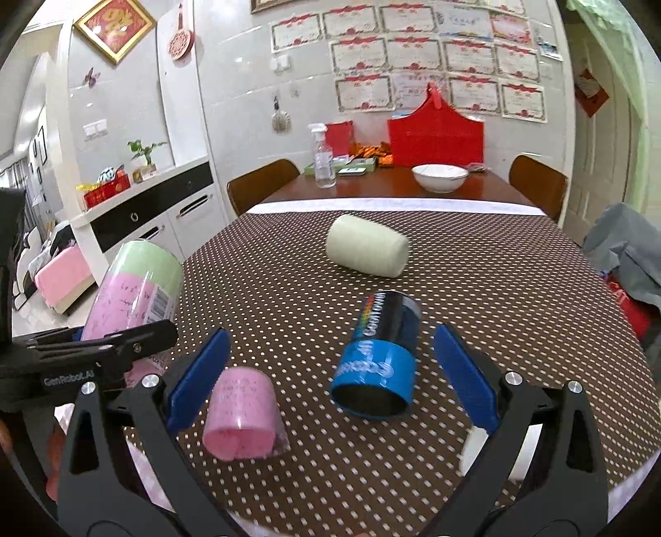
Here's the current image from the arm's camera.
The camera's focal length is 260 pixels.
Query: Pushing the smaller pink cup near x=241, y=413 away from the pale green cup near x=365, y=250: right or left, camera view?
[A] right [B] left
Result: [B]
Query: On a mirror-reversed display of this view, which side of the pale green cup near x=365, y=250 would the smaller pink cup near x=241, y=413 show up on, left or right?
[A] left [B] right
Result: [B]
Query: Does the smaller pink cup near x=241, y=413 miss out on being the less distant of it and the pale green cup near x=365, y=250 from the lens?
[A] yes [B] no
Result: [B]
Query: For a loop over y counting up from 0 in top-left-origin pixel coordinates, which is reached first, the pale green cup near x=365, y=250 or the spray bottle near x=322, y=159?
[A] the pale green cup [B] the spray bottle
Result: [B]
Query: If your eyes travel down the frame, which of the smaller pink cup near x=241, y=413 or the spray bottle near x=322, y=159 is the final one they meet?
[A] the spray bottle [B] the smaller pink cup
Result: [B]
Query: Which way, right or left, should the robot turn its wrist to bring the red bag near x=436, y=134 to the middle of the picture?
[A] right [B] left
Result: [A]
